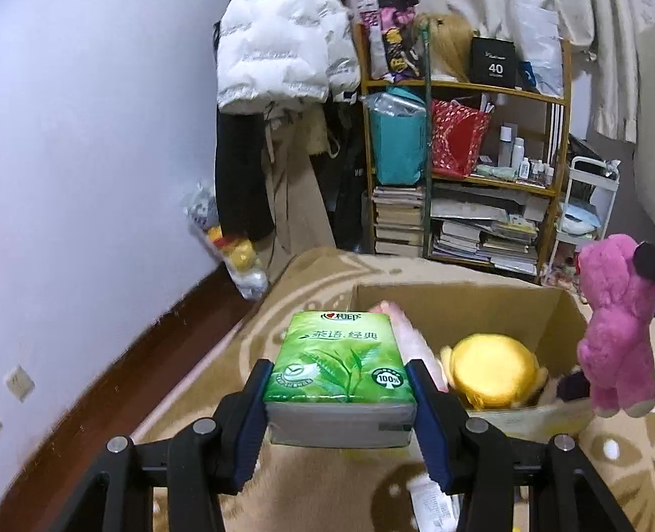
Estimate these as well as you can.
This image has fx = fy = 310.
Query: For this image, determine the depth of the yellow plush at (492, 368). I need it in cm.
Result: 24.1 cm
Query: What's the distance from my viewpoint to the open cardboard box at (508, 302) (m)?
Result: 0.284 m
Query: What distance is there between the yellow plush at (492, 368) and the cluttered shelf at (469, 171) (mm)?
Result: 860 mm
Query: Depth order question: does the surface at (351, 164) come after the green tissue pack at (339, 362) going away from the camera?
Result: yes
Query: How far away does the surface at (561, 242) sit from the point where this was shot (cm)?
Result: 98.3 cm
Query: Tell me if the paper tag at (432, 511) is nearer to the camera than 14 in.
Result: yes
